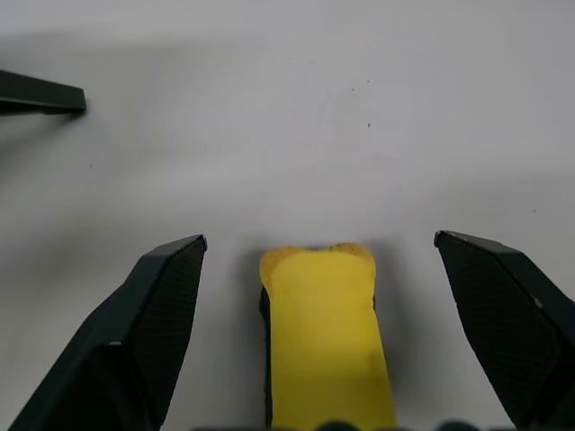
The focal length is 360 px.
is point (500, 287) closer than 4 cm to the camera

Nope

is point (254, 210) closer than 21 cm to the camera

Yep

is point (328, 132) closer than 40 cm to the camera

Yep

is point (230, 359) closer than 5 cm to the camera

Nope

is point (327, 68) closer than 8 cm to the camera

Nope

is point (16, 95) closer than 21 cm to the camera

Yep

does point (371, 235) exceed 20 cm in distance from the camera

Nope

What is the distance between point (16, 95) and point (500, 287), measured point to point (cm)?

16.3 cm

